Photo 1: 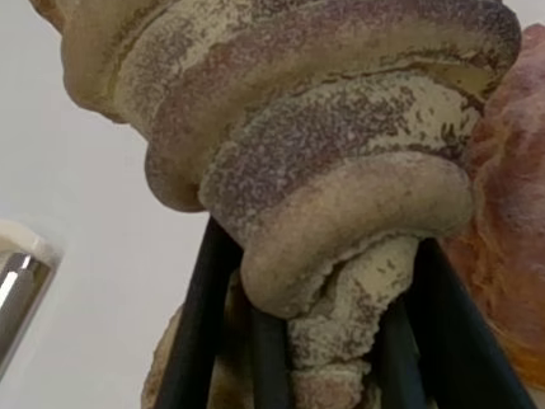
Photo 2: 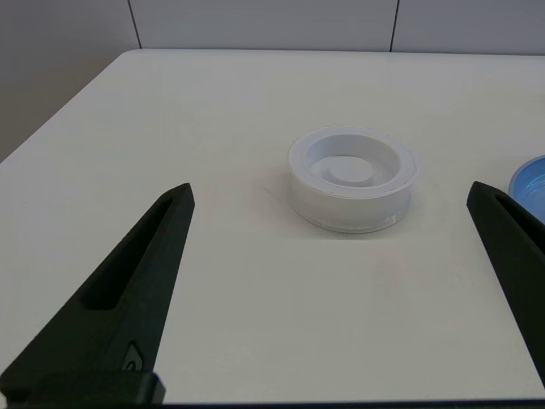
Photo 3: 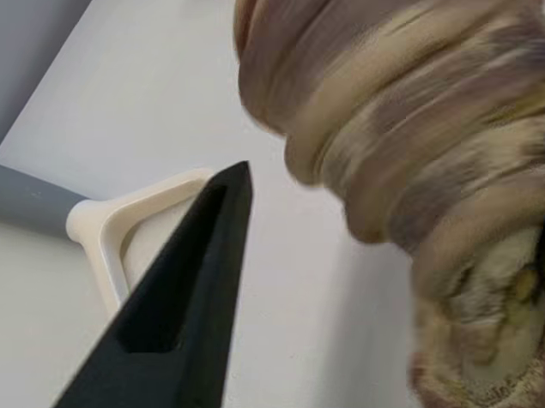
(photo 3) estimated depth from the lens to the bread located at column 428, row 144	0.089 m.
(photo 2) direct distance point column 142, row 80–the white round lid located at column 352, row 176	0.352 m.
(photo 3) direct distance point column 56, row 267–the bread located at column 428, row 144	0.192 m.
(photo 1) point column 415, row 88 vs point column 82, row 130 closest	Point column 415, row 88.
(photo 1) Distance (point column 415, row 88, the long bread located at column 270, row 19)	0.017 m.
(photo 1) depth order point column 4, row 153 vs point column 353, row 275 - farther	Point column 4, row 153.
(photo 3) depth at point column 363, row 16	0.091 m.
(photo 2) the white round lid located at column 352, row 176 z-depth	0.288 m.
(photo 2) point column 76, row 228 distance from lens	0.291 m.
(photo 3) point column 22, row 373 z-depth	0.221 m.
